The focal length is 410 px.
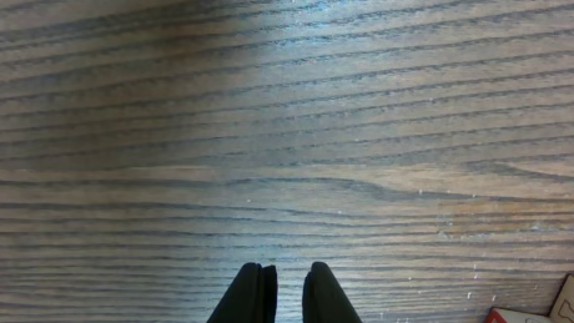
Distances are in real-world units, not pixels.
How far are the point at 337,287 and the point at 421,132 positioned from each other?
9.8 centimetres

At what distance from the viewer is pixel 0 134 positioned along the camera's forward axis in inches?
5.56

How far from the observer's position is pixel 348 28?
0.145m

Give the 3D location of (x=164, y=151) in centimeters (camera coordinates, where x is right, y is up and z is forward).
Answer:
(-4.6, 0.4, 15.1)

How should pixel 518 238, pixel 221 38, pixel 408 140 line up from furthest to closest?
pixel 518 238, pixel 408 140, pixel 221 38

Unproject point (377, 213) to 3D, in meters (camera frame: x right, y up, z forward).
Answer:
(0.038, -0.022, 0.172)

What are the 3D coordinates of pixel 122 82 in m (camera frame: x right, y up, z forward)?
(-0.058, 0.028, 0.141)

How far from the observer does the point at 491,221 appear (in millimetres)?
181

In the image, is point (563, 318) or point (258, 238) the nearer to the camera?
point (258, 238)

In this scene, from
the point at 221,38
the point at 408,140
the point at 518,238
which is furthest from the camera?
the point at 518,238

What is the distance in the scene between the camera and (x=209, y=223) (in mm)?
163

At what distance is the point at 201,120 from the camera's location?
0.489 ft

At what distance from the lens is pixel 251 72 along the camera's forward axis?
14.6 cm

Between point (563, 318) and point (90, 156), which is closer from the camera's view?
point (90, 156)

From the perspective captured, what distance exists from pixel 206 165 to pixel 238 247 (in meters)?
0.038

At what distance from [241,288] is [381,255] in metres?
0.112

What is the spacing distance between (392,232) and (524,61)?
0.086 m

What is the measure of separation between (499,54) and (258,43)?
9.3 centimetres

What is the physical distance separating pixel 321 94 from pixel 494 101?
0.232ft

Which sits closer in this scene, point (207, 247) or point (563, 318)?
point (207, 247)

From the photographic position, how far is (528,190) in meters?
0.178

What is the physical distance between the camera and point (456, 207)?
0.176 meters

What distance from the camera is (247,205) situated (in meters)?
0.163
